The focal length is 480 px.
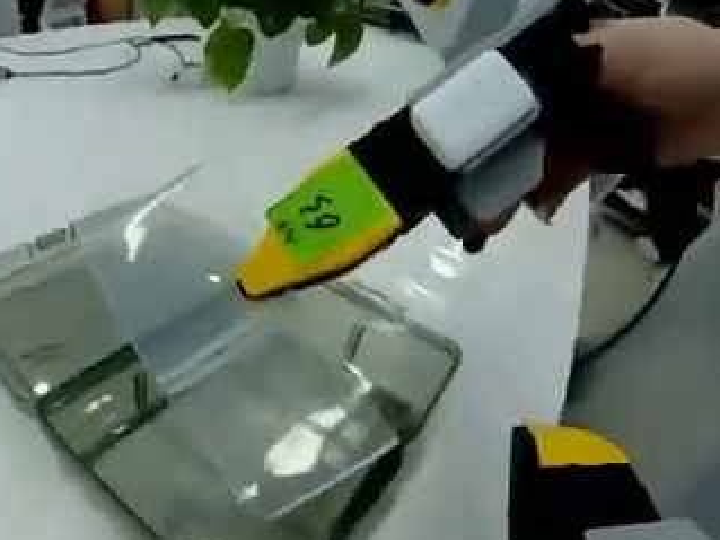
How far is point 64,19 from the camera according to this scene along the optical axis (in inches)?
84.01

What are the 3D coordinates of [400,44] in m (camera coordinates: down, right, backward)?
(-0.785, 0.176, -1.558)

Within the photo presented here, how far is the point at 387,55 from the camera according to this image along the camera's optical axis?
1.24 metres

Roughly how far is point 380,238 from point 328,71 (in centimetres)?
85.4

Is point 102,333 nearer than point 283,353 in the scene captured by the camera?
Yes

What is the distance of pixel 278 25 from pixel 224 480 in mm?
581

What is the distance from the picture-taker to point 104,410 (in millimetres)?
180

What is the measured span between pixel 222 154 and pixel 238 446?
0.34m

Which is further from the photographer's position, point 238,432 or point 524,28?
point 238,432

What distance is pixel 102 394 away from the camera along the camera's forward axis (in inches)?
6.86

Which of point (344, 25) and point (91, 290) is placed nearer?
point (91, 290)

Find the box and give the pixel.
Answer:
[208,389]

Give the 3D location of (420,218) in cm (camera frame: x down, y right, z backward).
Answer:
(-1.4, 1.7, -13.3)

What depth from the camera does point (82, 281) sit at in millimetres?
229

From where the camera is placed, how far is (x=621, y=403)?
264 mm

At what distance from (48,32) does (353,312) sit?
1059 millimetres

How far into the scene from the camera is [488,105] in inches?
4.58

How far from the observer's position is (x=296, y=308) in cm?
27.2
